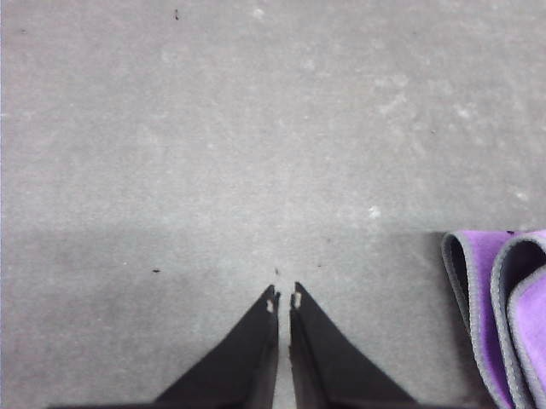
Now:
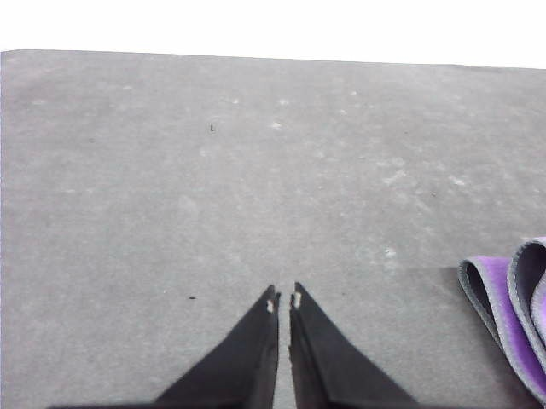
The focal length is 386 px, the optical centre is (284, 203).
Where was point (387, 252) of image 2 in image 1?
[372, 212]
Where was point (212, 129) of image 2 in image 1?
[176, 17]
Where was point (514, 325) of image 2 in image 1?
[488, 317]
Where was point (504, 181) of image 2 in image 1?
[513, 113]
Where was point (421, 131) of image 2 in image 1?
[433, 32]
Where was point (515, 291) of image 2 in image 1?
[497, 283]
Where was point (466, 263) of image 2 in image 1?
[452, 240]
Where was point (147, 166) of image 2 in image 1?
[96, 77]
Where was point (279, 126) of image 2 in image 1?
[262, 15]
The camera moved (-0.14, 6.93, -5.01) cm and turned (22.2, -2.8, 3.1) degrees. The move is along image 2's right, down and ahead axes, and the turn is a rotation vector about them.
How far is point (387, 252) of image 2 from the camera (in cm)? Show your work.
In image 1: (372, 212)
Lens distortion: small
With the camera's turn undone = (372, 212) rotated by (-22.2, 2.8, -3.1) degrees = (406, 366)
Shift in y = 366 − 252 = 114 px
Pixels from centre = 366 − 203 = 163 px
Depth = (focal length × move down − pixels from centre × move ahead) ÷ shift = (386 × 6.93 − 163 × (-5.01)) ÷ 114 = (2674.98 − (-816.63)) ÷ 114 = 3491.61 ÷ 114 = 30.6 cm
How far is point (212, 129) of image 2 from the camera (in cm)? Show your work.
In image 1: (176, 17)
Lens distortion: small
With the camera's turn undone = (176, 17) rotated by (-22.2, 2.8, -3.1) degrees = (200, 185)
Shift in y = 185 − 129 = 56 px
Pixels from centre = 185 − 203 = -18 px
Depth = (focal length × move down − pixels from centre × move ahead) ÷ shift = (386 × 6.93 − (-18) × (-5.01)) ÷ 56 = (2674.98 − 90.18) ÷ 56 = 2584.8 ÷ 56 = 46.2 cm
